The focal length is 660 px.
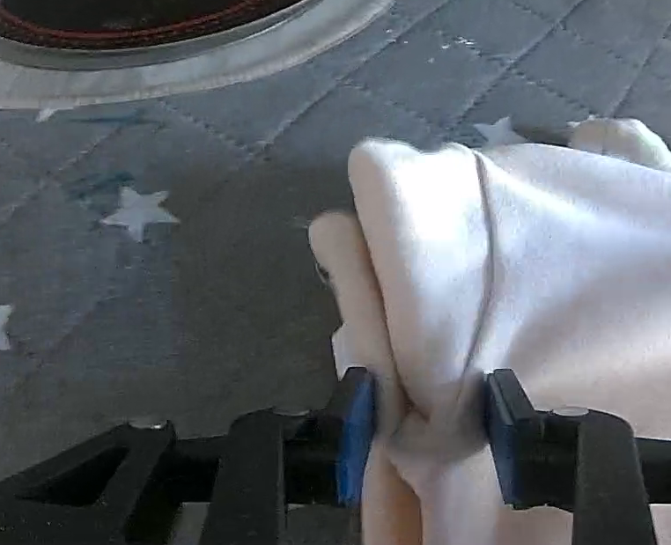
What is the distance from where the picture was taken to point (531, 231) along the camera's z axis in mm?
188

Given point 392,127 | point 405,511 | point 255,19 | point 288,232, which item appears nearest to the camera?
point 405,511

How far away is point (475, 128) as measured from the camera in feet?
0.859

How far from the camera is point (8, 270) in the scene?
0.675ft

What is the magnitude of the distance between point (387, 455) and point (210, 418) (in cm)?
5.9

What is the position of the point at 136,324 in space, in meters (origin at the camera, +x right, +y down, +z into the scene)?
(-0.063, 0.017, 0.199)

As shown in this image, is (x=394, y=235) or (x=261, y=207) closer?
(x=394, y=235)

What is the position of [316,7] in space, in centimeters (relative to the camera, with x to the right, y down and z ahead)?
(-1.2, -13.0, 30.5)

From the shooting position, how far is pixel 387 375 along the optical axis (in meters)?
0.161

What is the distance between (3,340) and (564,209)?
0.184m

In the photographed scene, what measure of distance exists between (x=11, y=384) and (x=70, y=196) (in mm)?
74

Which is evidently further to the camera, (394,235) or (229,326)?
(229,326)

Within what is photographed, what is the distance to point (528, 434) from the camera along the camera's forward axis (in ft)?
0.337

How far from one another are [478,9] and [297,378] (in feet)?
0.730

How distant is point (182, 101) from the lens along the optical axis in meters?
0.258

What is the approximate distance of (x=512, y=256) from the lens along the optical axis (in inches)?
7.18

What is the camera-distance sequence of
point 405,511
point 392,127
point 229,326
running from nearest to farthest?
point 405,511, point 229,326, point 392,127

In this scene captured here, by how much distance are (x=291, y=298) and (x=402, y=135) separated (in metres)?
0.088

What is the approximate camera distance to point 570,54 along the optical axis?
0.301 metres

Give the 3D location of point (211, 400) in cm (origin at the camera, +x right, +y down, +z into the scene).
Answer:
(-3.7, 3.7, 18.8)

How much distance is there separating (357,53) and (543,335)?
17.0 centimetres

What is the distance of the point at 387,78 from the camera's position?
0.275 meters

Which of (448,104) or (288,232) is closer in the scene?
(288,232)
